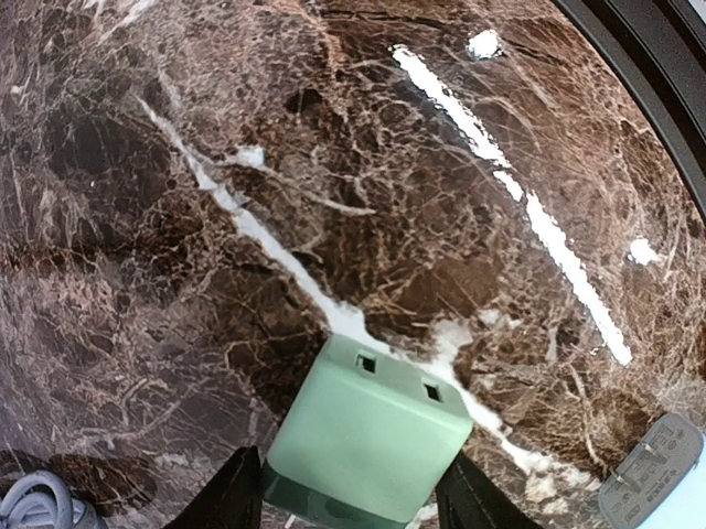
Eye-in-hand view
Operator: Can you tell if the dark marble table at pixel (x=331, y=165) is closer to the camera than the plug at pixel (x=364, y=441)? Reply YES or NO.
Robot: NO.
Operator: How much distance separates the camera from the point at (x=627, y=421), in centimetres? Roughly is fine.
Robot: It's roughly 9 cm from the lens.
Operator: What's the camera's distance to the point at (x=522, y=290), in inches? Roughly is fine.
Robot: Roughly 4 in from the viewpoint.
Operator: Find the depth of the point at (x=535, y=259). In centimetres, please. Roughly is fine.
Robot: I'd estimate 9 cm.
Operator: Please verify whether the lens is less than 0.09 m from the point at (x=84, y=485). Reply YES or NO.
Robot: NO.
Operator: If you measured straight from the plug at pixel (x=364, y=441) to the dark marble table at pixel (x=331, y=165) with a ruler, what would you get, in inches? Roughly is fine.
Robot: approx 3 in
